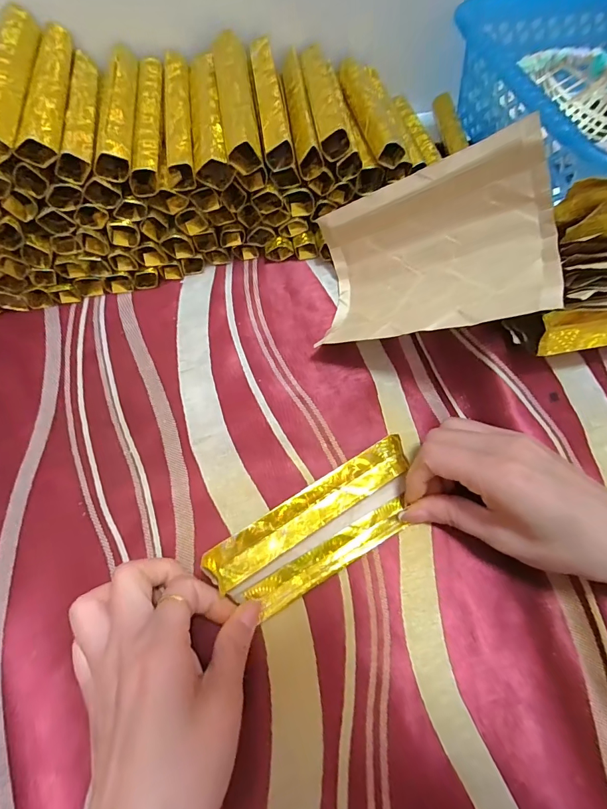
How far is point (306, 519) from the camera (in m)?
0.235
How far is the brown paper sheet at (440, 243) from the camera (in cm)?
25.6
